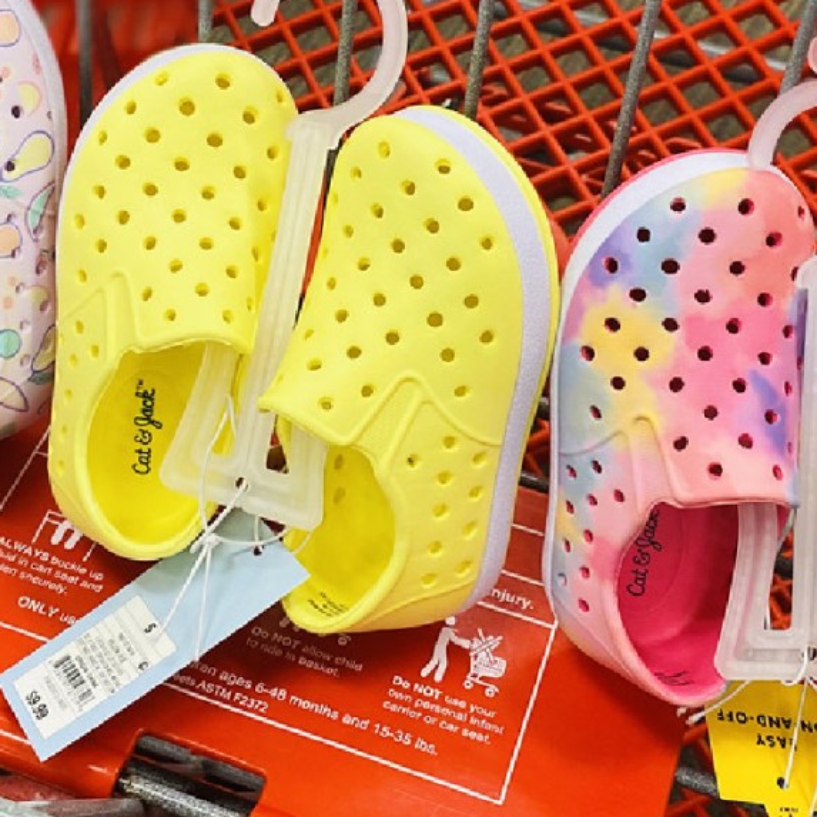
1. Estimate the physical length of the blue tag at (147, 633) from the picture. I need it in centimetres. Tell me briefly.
Estimated 8.0 centimetres.
